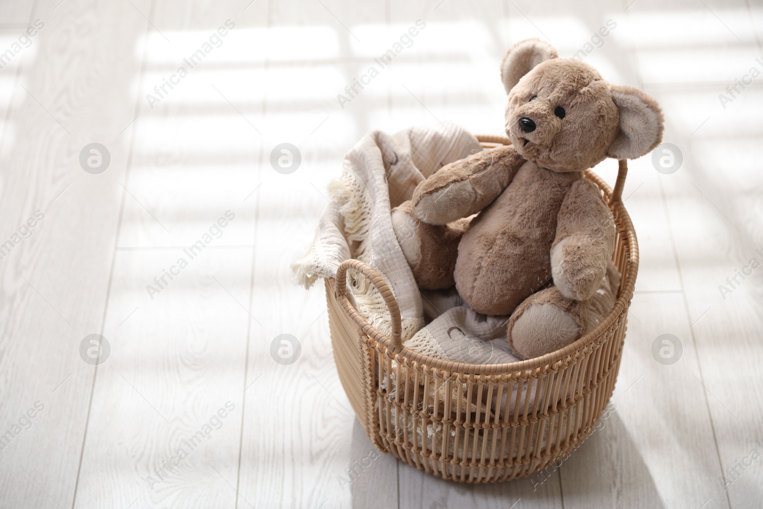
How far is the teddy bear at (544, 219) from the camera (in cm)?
178.1
